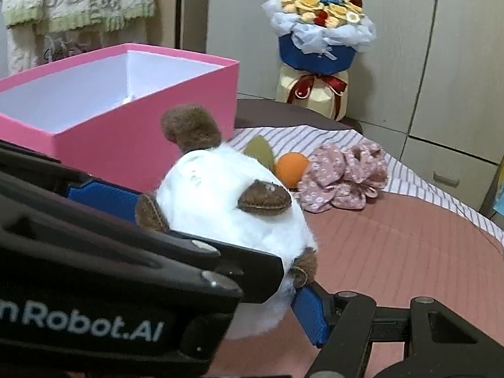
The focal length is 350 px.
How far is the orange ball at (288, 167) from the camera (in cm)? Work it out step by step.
True size ≈ 3.3 cm
Edges: (276, 161), (302, 175)
Size in pixels = √((302 − 276)² + (175 − 161)²) = 30 px
Distance = focal length × true size ÷ size in pixels = 350 × 3.3 ÷ 30 = 38.5 cm
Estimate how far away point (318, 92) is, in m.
0.837
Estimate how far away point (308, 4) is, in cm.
70.5
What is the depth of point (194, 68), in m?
0.462
